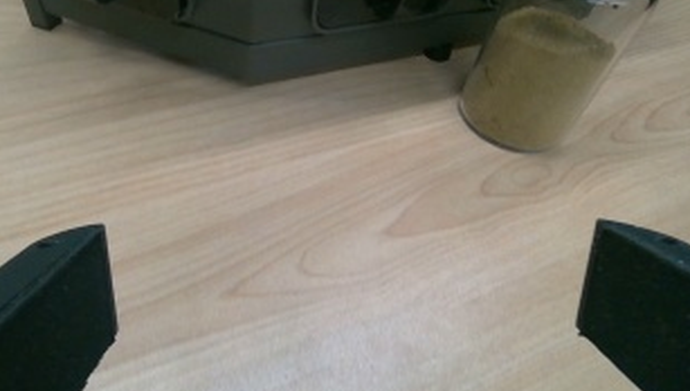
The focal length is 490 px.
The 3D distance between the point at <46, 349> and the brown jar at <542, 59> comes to 7.5 in.
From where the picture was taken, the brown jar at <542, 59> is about 7.7 in away.
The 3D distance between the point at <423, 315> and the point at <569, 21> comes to 4.7 in.
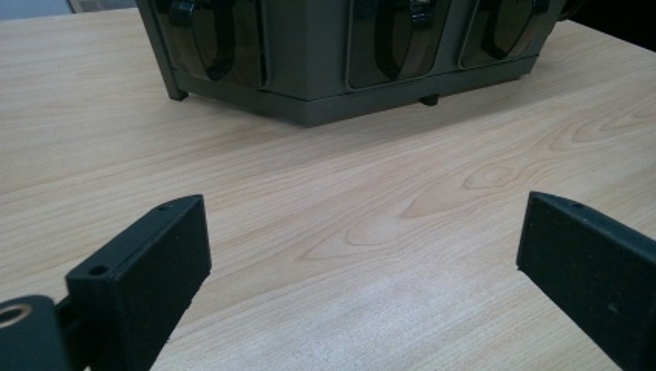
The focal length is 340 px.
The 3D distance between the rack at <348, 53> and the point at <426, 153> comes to 3.3 in.
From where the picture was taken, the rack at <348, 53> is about 8.3 in away.
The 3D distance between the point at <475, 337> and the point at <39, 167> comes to 10.2 in.
